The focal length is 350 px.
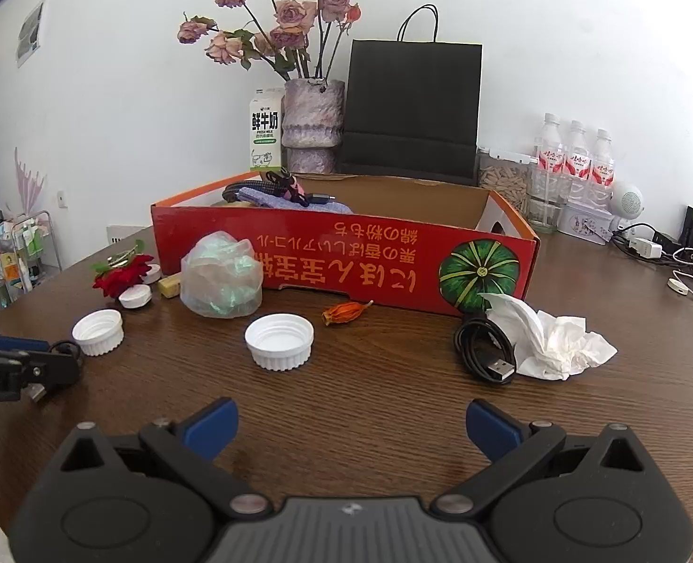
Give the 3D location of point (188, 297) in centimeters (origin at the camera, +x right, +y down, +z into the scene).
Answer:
(-11.4, 0.9, 23.6)

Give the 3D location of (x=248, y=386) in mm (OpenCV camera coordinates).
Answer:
(-56, 59, 186)

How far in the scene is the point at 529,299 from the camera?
0.985 feet

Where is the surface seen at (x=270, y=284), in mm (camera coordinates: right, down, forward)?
(-63, 2, 288)

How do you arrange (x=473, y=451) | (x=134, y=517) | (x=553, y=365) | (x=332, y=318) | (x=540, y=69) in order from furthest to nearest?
1. (x=540, y=69)
2. (x=332, y=318)
3. (x=553, y=365)
4. (x=473, y=451)
5. (x=134, y=517)

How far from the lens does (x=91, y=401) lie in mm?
162

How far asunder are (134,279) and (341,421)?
223 millimetres

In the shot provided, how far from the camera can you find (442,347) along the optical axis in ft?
0.742

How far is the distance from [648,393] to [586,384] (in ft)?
0.196

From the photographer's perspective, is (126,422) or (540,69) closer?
(126,422)

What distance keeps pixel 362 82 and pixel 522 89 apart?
1.094ft

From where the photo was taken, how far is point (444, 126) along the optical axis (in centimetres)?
58.2

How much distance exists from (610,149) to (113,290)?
2.821 feet

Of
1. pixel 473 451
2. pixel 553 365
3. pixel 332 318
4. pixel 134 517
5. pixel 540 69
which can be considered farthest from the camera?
pixel 540 69

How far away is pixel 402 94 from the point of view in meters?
0.590

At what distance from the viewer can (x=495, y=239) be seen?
227 millimetres

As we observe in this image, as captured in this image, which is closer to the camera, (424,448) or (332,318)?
(424,448)

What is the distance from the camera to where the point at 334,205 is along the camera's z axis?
37.2 cm

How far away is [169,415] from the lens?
162 mm

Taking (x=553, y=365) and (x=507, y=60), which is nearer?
(x=553, y=365)

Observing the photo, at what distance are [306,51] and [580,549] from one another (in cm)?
79.0

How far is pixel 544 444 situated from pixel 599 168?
0.731m

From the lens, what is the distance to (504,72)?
58.9cm
